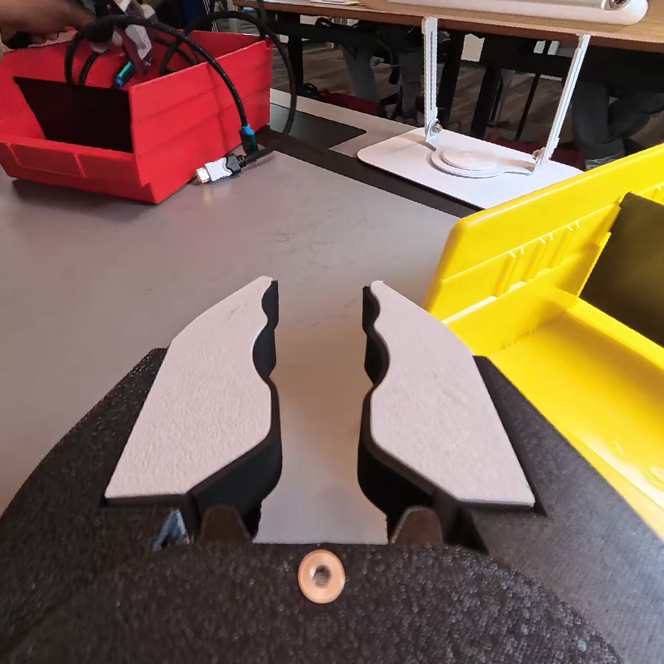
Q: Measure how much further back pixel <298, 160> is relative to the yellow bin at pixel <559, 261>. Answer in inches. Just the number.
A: 8.9
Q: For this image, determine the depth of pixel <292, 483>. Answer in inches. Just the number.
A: 7.2
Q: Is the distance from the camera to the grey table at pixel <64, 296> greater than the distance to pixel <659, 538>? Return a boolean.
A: true
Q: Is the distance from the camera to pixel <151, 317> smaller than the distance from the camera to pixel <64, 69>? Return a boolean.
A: true
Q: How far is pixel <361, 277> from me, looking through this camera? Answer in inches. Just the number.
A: 11.5
